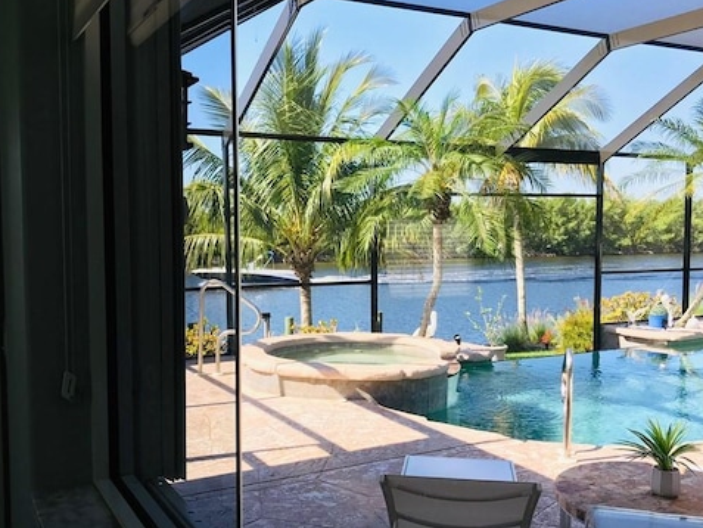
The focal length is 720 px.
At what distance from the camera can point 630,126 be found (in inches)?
475

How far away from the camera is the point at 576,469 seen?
367 centimetres

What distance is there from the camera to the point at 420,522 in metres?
3.19

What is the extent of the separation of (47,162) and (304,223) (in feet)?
27.6

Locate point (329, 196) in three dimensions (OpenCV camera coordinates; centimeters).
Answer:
(-32, -94, 1022)

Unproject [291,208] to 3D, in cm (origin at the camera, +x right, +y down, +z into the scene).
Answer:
(-86, -78, 1021)

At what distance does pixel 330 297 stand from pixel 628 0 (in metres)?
5.10

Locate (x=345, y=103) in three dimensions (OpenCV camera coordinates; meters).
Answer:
(-0.09, -2.29, 10.45)

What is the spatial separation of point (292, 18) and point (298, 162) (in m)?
2.36

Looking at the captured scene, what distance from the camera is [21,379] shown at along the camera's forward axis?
1.98 meters

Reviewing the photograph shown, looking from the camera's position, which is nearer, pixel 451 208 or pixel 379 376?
pixel 379 376

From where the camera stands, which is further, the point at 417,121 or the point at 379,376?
the point at 417,121

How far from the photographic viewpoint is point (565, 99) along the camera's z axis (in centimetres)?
1168

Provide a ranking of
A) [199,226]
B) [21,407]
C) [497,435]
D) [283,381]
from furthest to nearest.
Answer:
1. [283,381]
2. [497,435]
3. [21,407]
4. [199,226]

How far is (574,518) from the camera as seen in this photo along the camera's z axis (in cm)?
341

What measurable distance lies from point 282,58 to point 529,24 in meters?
3.27

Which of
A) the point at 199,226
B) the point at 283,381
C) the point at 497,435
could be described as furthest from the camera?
the point at 283,381

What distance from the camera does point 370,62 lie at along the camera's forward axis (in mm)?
10555

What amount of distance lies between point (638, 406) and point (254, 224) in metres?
5.23

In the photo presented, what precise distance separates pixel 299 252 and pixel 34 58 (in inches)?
331

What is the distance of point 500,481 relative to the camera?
10.4ft

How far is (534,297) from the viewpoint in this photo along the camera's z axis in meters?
12.0
